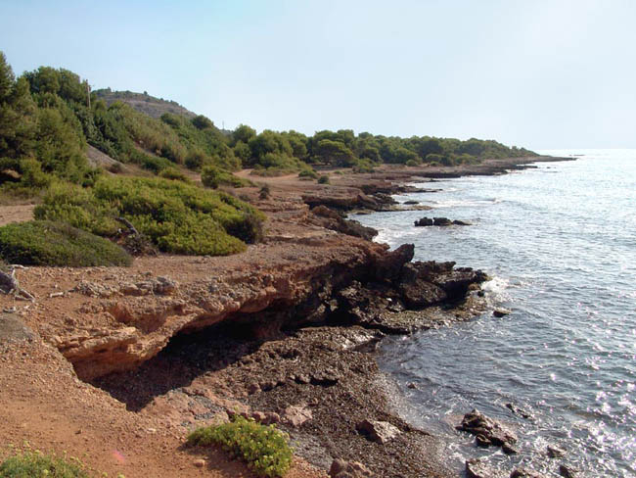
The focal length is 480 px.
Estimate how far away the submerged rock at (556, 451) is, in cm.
890.6
